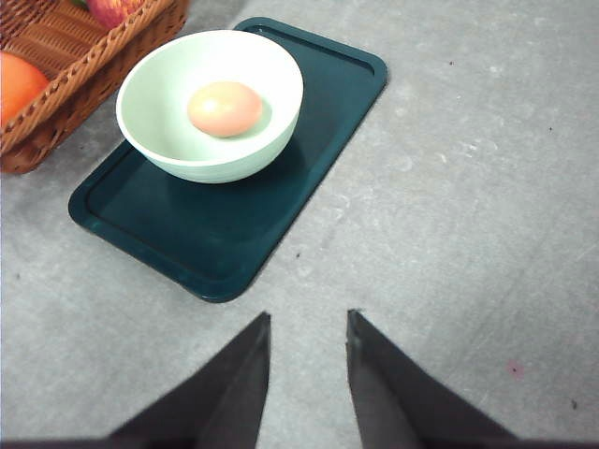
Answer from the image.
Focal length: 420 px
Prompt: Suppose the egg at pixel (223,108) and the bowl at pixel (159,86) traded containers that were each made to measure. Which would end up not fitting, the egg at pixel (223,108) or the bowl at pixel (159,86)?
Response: the bowl

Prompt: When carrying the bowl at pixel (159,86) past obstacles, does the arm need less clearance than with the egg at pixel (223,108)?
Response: no

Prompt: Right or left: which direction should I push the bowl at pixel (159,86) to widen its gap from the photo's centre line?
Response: left

